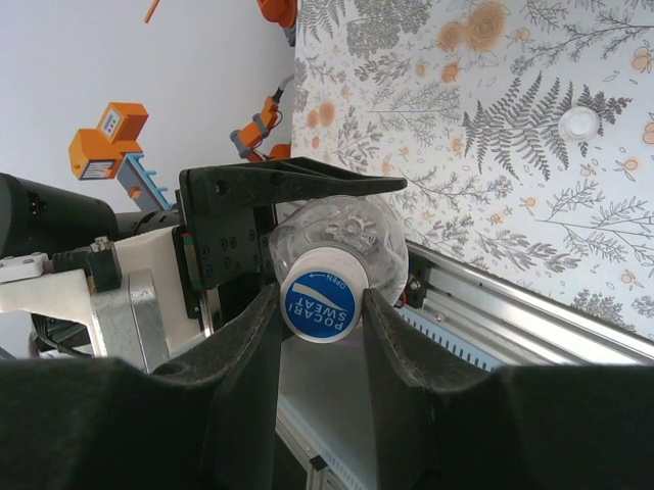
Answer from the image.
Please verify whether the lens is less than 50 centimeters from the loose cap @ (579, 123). Yes
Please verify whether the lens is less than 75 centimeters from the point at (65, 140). Yes
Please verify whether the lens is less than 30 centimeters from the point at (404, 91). No
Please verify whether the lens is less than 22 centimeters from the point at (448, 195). No
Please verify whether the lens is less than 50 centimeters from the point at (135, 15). No
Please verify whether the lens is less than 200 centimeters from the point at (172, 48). Yes
